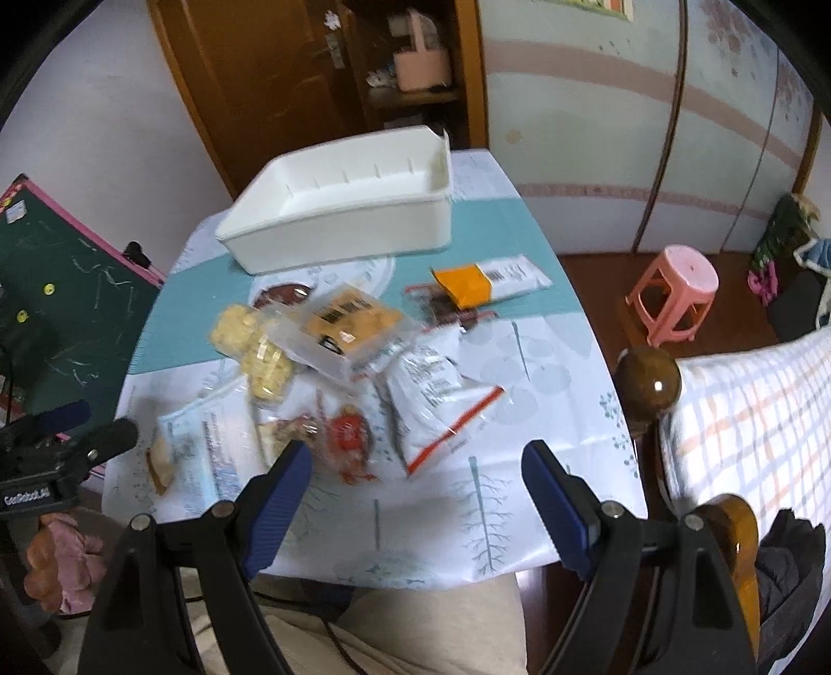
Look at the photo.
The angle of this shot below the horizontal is 54 deg.
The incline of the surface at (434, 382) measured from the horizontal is 20 deg.
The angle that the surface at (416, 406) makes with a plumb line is 58 deg.
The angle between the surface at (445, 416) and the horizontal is 42 deg.
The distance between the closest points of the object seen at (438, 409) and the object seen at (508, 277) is 0.06 m.
